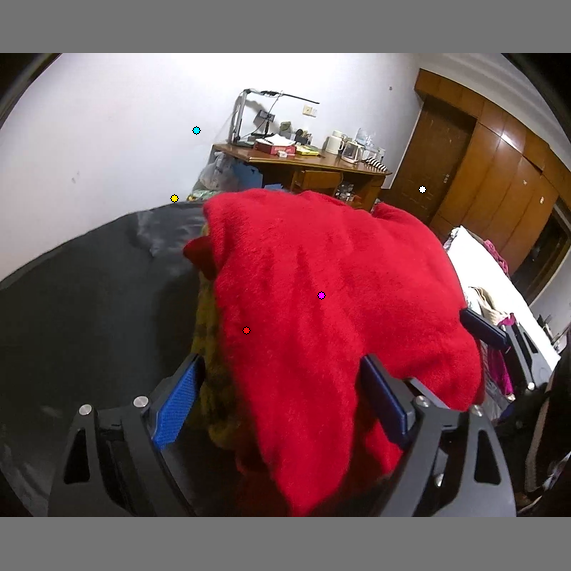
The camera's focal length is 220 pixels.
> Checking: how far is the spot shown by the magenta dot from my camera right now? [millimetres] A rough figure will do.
Approx. 104 millimetres
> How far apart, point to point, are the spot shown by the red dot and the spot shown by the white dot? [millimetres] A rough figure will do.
Approx. 3961 millimetres
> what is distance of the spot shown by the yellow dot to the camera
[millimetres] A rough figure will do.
Approx. 1280 millimetres
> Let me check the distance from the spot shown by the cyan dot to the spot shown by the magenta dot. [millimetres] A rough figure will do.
Approx. 1490 millimetres
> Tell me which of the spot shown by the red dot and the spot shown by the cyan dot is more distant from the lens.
The spot shown by the cyan dot
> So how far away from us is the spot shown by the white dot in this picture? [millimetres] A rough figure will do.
Approx. 2771 millimetres
